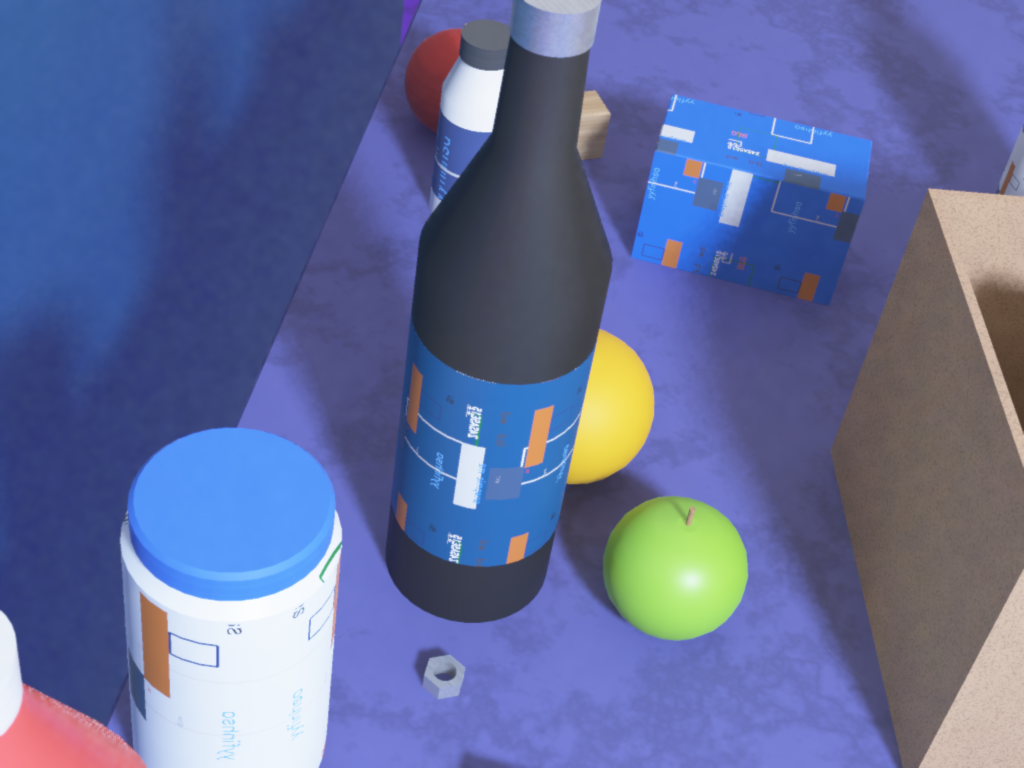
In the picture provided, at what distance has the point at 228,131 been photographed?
1299 mm

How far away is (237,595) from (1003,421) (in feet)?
0.975

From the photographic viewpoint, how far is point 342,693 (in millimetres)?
705

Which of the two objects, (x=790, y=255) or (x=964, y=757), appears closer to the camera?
(x=964, y=757)

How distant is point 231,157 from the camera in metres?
1.326

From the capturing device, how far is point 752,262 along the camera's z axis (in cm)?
92.5

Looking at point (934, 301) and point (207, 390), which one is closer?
point (934, 301)

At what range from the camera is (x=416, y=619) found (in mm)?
738

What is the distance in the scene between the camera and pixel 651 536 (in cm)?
71.6

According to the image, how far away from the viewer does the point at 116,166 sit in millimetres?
1036

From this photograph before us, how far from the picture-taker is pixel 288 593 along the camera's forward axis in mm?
568

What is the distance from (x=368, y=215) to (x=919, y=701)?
42.1 cm

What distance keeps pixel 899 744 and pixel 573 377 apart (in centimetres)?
22.7

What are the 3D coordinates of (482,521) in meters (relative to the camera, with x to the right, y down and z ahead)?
(-0.012, 0.058, 0.692)

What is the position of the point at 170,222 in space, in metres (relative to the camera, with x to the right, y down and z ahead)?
(-0.247, -0.117, 1.188)

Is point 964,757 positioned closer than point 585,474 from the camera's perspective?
Yes

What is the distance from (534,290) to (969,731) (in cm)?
26.2
